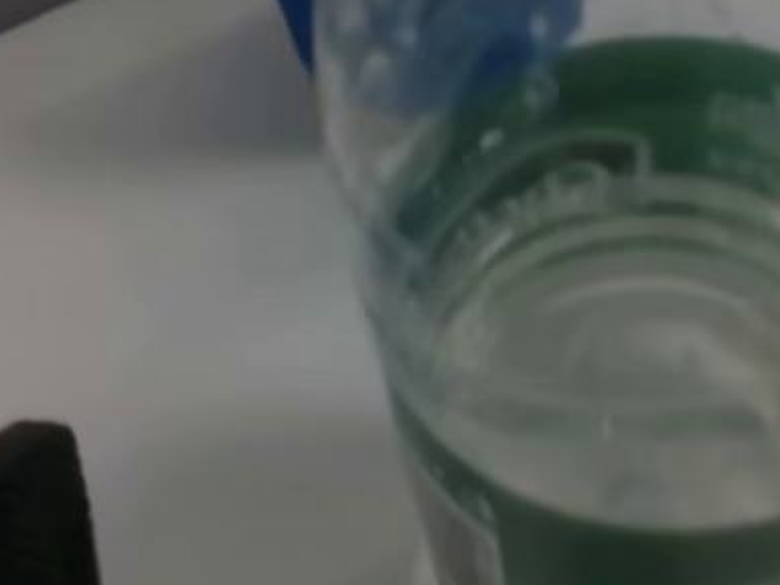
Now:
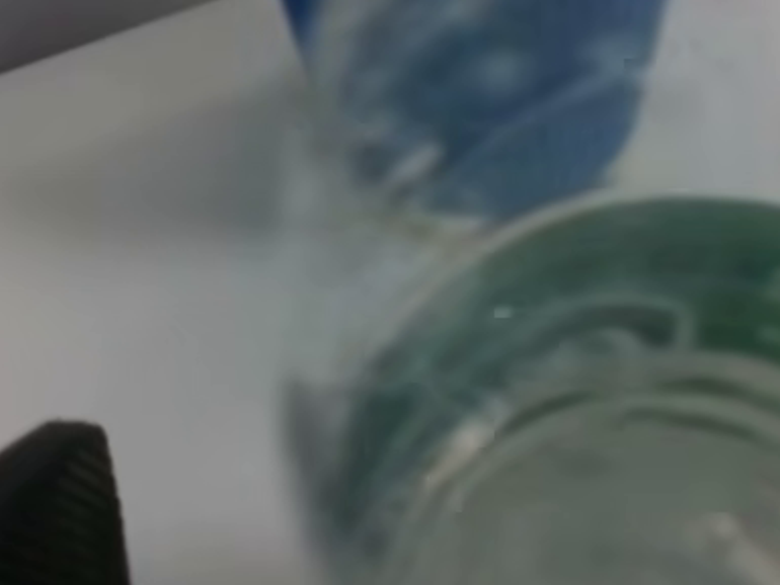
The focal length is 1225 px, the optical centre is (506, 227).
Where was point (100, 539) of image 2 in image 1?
on the gripper
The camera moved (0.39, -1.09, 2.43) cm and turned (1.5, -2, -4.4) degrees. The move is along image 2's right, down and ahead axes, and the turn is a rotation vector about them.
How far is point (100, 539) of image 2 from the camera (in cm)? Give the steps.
Match in image 1: it moves with the camera, so can't triangulate
Depth by eye: about 12.4 cm
